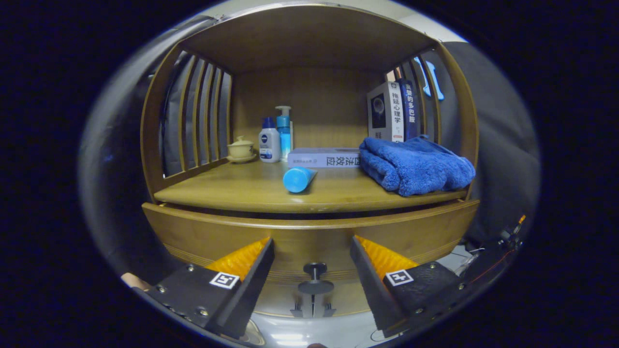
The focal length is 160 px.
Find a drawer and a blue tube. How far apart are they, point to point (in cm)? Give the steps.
Drawer: pixel (309, 237), depth ≈ 13.8 cm
Blue tube: pixel (298, 179), depth ≈ 18.8 cm
Gap in the image plane ≈ 6.4 cm
Depth gap = 18.8 - 13.8 = 5.0 cm
Straight-line distance = √(gap in the image plane² + depth gap²) = √(6.4² + 5.0²) = 8.1 cm
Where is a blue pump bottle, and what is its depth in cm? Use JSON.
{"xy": [284, 130], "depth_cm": 39.8}
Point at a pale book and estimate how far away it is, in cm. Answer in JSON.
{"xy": [323, 157], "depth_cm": 33.4}
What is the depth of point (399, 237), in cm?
14.4
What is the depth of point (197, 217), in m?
0.135
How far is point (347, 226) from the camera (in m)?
0.138
